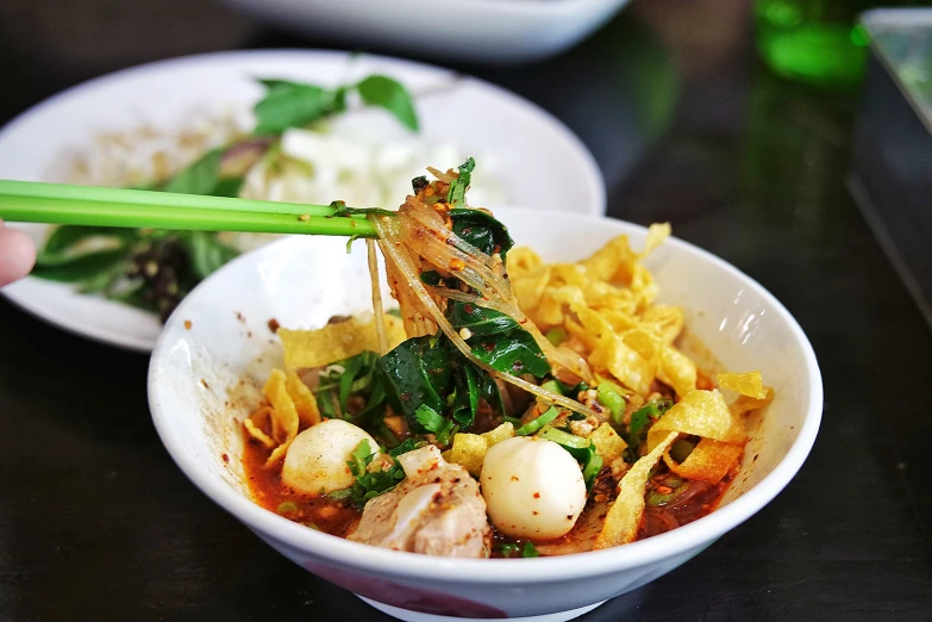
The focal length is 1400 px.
Range to pixel (515,337)?
13.3 in.
How far does the camera sit from the green basil leaf at (417,375)?
13.2 in.
please estimate depth for the fried wonton strip at (337,341)
14.1 in.
For this image, determine the depth of pixel (327,217).
12.2 in.
Work out how far the fried wonton strip at (337,341) is from the green basil leaf at (417,375).
1.3 in.
Say the depth of pixel (700,285).
14.5 in.
Q: distance between pixel (327,217) and pixel (448,222)?
1.2 in.
